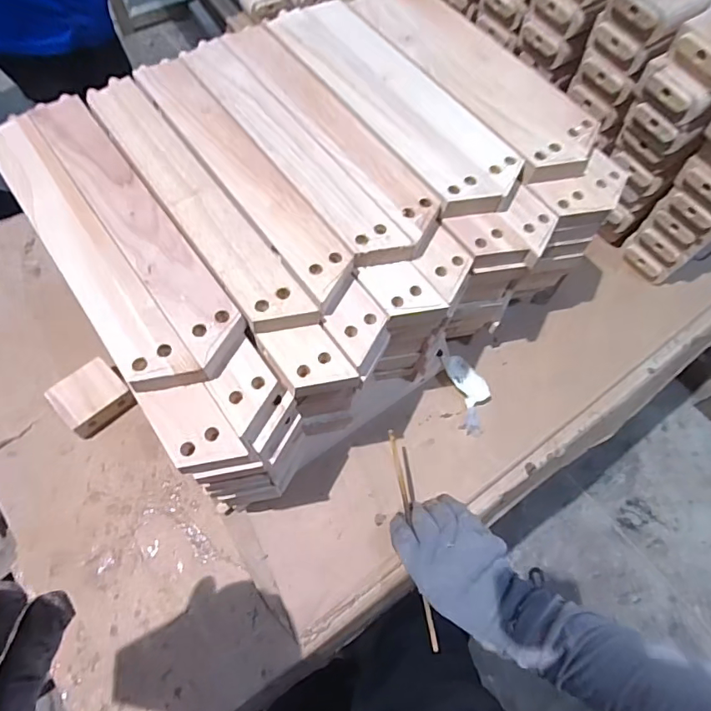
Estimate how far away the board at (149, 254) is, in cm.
38.3
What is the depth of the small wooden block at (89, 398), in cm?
50.1
